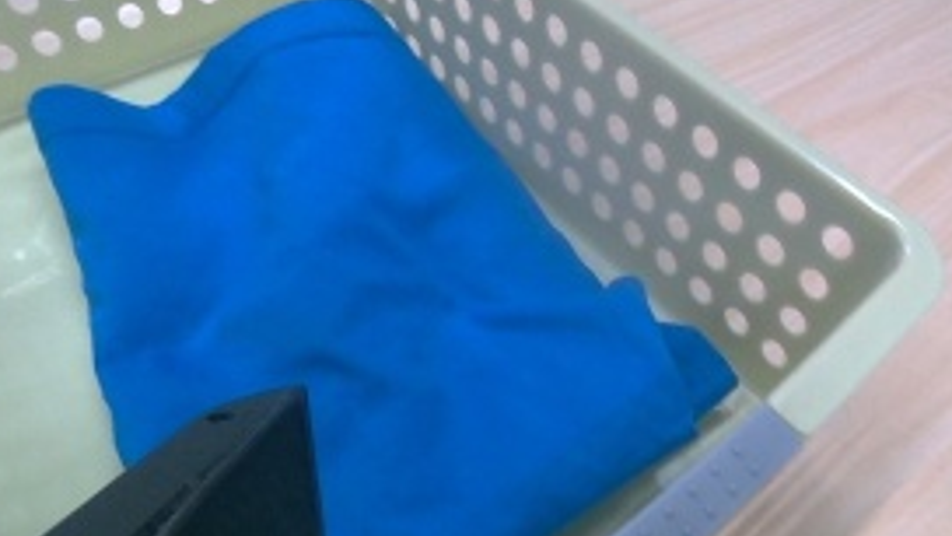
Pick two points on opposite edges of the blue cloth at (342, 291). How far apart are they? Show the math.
Physical span ≈ 14.3 cm
Endpoints: (113, 418), (527, 190)
Span in the image = √((527 - 113)² + (418 - 190)²) = 473 px
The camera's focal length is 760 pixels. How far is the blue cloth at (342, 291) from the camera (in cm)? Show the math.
Distance from the camera = focal length · physical span / span in the image = 760 · 14.3 / 473 = 23.0 cm
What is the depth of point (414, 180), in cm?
24.4
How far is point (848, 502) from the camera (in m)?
0.227
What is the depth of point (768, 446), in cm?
13.9
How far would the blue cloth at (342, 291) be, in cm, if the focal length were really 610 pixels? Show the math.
Distance from the camera = focal length · physical span / span in the image = 610 · 14.3 / 473 = 18.4 cm
